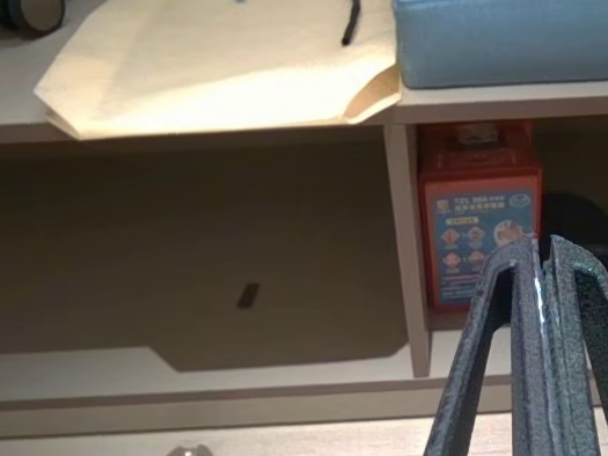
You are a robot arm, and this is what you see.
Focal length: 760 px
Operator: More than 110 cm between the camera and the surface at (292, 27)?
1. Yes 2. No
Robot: 2.
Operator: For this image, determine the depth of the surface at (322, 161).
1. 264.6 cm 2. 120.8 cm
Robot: 2.
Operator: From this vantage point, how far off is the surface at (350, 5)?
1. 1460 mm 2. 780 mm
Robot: 2.
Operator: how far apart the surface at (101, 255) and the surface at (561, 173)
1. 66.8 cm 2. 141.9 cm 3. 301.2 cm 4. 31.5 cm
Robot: 1.
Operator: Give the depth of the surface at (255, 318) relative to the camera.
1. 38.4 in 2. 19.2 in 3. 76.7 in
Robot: 1.
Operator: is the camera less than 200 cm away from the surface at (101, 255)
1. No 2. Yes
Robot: 2.
